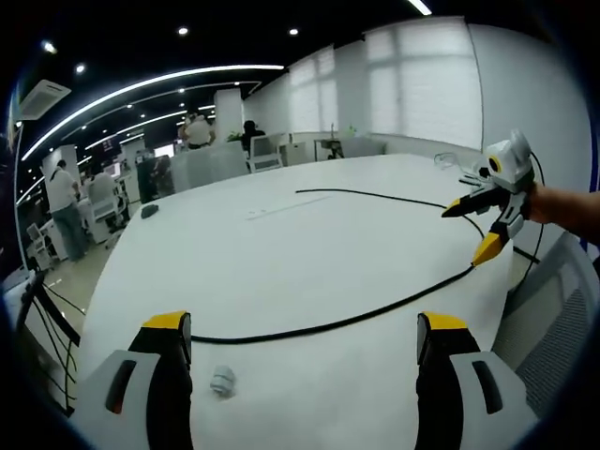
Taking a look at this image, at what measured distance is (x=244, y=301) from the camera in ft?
0.875

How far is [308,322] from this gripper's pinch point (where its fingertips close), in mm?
130

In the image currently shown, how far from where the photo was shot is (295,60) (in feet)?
10.644

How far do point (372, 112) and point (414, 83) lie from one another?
834 mm

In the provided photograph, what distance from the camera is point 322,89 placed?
3.038m

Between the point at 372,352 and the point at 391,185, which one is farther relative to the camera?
the point at 391,185

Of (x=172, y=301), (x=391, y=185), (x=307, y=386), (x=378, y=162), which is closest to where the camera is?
(x=307, y=386)

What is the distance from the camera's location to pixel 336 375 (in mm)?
163

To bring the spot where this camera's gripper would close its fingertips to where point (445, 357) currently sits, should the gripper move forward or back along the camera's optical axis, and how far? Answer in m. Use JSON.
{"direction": "back", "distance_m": 0.062}

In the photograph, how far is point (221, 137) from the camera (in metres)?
5.117

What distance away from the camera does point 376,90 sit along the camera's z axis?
2.197 metres

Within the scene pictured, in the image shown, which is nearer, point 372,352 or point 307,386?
point 307,386

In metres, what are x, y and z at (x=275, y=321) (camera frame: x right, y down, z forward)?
(-0.037, 0.120, 0.235)

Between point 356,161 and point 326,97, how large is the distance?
2.595 meters

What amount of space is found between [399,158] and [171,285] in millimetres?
1692

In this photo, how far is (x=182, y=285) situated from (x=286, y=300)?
192 mm

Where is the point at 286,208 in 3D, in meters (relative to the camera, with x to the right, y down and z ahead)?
(-0.050, -0.055, 0.570)

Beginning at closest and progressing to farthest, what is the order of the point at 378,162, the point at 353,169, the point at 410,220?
the point at 410,220 → the point at 353,169 → the point at 378,162

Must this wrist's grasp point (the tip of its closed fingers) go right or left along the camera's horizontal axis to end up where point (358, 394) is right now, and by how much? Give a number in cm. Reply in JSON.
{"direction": "right", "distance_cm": 5.1}

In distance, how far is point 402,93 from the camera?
6.224 feet

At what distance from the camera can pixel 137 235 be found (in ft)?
1.576

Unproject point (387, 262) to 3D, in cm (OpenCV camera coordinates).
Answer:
(14.8, 6.2, 32.4)

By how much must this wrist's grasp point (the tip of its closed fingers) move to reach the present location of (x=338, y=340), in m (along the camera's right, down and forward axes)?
(0.038, 0.074, 0.087)

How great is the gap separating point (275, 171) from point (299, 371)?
3.474 ft

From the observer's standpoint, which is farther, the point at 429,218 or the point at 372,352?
the point at 429,218

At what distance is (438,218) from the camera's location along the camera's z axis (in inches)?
18.00

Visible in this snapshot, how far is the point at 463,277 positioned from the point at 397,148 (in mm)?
2561
